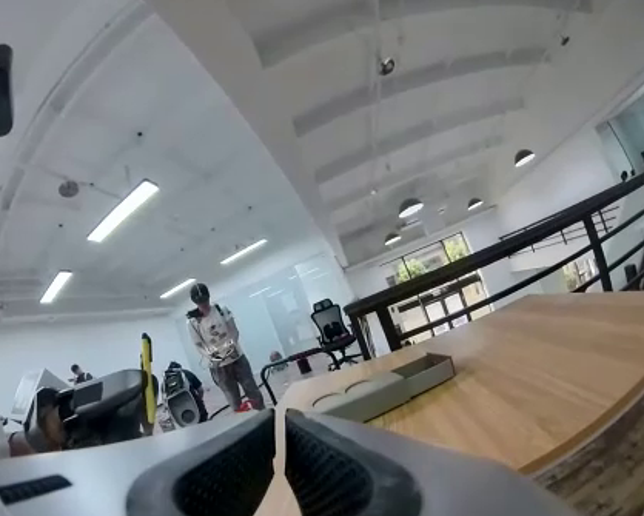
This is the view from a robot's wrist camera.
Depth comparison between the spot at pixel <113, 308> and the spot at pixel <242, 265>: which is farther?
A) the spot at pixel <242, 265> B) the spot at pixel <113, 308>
A
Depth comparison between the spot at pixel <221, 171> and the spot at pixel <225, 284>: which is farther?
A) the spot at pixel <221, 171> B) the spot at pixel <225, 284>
B
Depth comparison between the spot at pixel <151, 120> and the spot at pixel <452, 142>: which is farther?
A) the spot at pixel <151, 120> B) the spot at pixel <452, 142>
B
